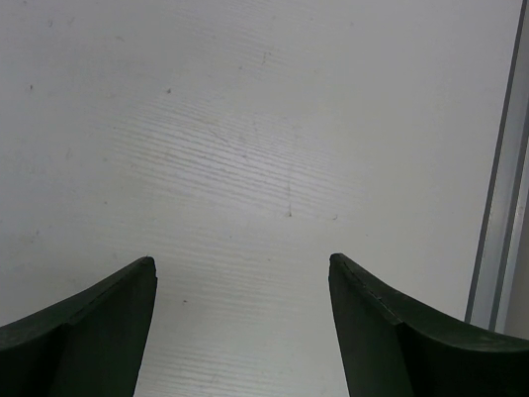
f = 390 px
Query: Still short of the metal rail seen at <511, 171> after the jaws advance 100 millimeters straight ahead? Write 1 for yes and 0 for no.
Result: 1
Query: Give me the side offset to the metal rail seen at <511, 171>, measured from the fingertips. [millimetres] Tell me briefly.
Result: Maybe 243 millimeters right.
